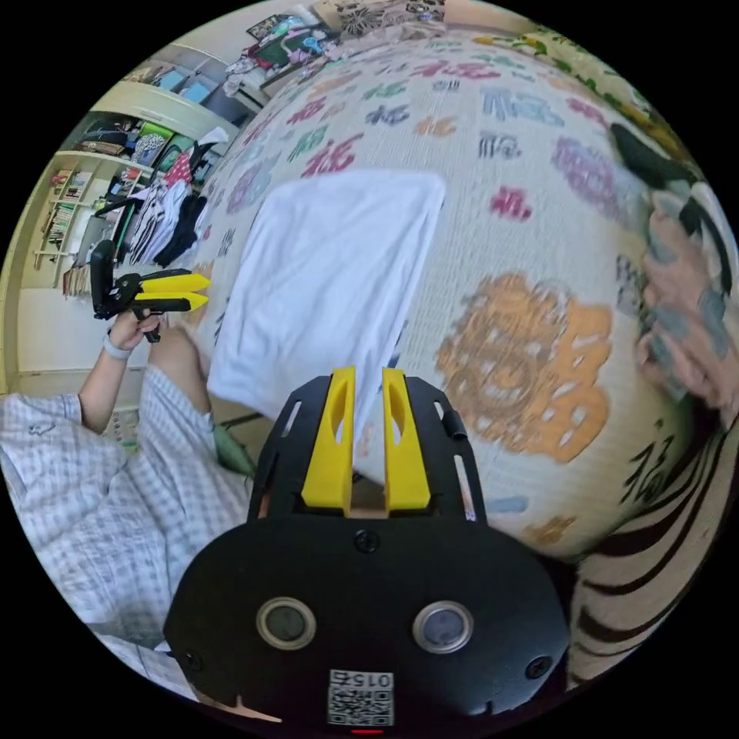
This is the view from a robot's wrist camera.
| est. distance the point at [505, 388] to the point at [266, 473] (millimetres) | 201 |
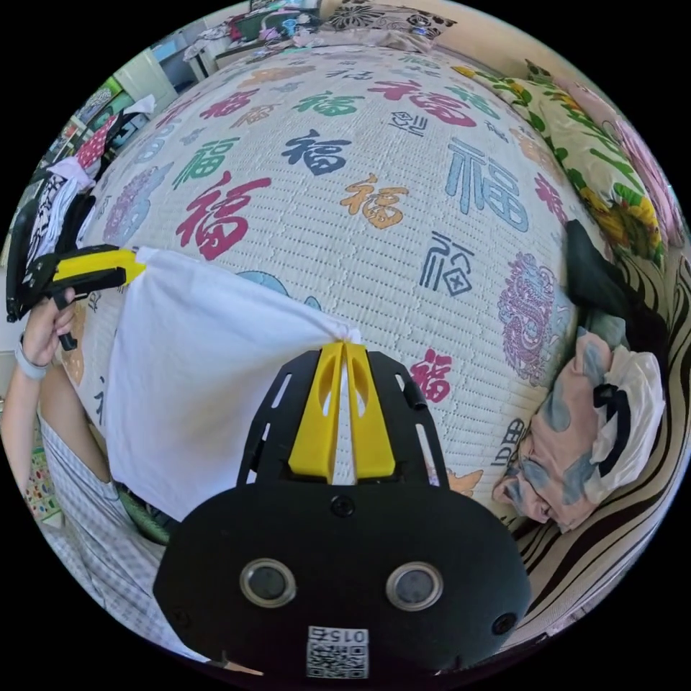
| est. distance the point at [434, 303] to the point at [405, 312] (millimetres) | 32 |
